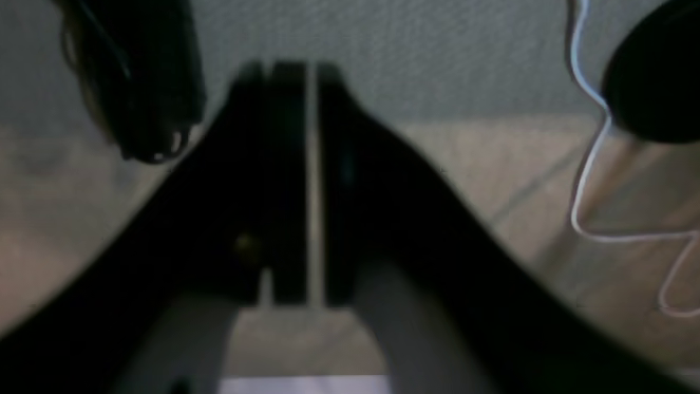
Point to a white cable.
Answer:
(575,40)

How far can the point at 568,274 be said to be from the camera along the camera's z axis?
2.926 feet

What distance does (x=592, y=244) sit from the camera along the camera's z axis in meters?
0.854

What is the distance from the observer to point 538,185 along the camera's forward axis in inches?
30.19

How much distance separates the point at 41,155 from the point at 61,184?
4.6 centimetres

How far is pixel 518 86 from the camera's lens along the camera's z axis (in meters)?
0.659

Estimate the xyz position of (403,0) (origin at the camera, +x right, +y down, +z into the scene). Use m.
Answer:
(0.053, -0.197, 0.572)

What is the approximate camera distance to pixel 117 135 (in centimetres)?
61.7

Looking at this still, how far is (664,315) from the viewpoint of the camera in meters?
0.984

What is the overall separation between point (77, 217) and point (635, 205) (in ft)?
2.421

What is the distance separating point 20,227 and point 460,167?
57.1 centimetres

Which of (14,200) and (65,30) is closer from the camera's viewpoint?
(65,30)

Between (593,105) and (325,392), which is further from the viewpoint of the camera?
(325,392)

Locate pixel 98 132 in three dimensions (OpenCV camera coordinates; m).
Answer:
(-0.293, -0.075, 0.651)

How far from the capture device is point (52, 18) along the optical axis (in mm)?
554

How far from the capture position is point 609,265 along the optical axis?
0.886 meters

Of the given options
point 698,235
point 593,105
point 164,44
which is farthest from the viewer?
point 698,235

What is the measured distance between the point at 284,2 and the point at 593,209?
1.664 ft
